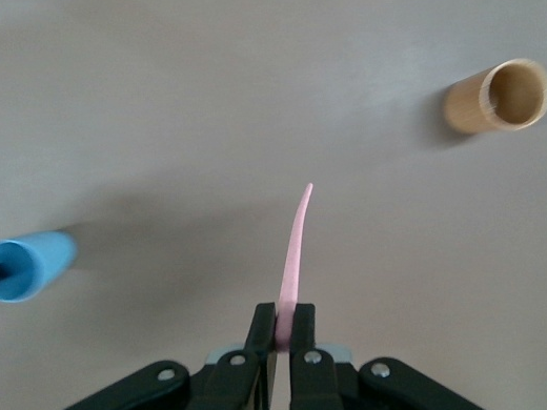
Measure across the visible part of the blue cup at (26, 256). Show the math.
Real size ≈ 7.6 cm
Endpoints: (22, 235), (34, 293)
Size in the image = sqrt((34 - 22)^2 + (293 - 235)^2) = 59 px
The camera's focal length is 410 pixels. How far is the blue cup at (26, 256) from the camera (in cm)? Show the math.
Distance from the camera = focal length * real size / size in the image = 410 * 7.6 / 59 = 52.8 cm
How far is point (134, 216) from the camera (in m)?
0.592
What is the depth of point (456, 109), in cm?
55.2
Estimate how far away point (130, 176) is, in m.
0.586
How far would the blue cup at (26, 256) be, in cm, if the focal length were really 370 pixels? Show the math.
Distance from the camera = focal length * real size / size in the image = 370 * 7.6 / 59 = 47.7 cm
